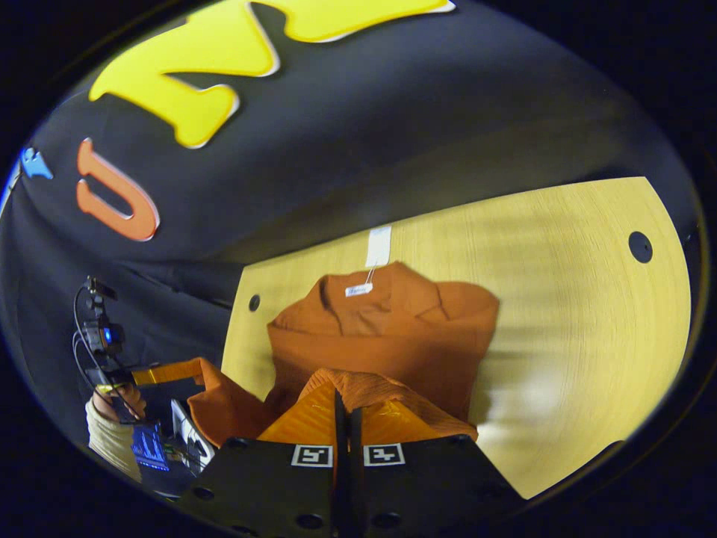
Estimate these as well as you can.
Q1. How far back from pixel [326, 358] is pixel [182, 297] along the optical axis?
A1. 14.3 inches

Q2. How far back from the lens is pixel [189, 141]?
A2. 8.1 inches

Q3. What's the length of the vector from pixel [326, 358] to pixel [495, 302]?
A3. 11.1 inches

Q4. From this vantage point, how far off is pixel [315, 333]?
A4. 16.9 inches

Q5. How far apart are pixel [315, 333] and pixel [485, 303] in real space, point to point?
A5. 11.9 inches

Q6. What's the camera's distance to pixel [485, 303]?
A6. 10.8 inches

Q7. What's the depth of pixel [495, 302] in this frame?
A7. 10.7 inches

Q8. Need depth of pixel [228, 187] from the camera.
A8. 12.1 inches

